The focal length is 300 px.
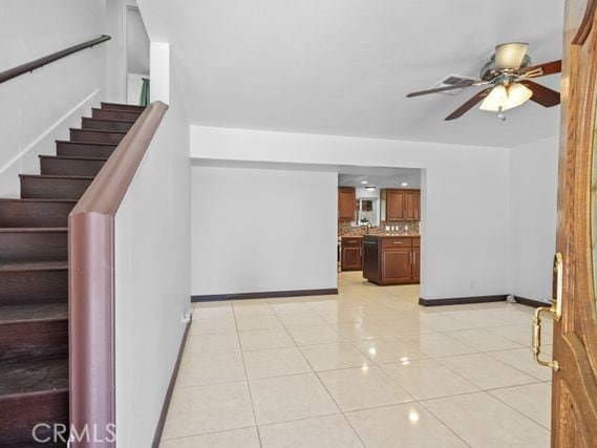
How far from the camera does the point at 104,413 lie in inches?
30.4

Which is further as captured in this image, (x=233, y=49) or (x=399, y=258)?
(x=399, y=258)

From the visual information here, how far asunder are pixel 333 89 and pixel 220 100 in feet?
3.66

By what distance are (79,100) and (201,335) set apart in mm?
2881

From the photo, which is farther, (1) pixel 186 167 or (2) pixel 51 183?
(1) pixel 186 167

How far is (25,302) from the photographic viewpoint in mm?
1431

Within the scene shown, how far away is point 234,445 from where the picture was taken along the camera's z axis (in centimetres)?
171

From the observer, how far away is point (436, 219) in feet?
15.5

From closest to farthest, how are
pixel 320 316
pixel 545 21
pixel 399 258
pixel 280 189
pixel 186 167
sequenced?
pixel 545 21 < pixel 186 167 < pixel 320 316 < pixel 280 189 < pixel 399 258

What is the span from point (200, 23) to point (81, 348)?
1967 millimetres

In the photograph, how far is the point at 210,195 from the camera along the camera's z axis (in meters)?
4.72

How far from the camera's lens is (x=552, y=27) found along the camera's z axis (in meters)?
2.01

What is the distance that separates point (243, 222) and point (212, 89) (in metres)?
2.43

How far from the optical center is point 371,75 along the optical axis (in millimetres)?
2569

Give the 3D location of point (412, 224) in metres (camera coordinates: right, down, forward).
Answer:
(3.33, 0.00, 9.03)

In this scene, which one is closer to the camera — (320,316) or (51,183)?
(51,183)

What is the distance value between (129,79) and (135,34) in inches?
26.7

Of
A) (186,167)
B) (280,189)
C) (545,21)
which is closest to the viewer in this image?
(545,21)

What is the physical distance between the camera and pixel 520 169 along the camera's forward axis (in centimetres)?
489

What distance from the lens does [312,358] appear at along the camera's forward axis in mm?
2819

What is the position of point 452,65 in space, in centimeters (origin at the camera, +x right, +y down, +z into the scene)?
(120, -124, 243)

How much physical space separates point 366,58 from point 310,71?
1.50 feet

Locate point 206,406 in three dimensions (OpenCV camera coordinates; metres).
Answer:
(-0.63, 1.24, 2.04)
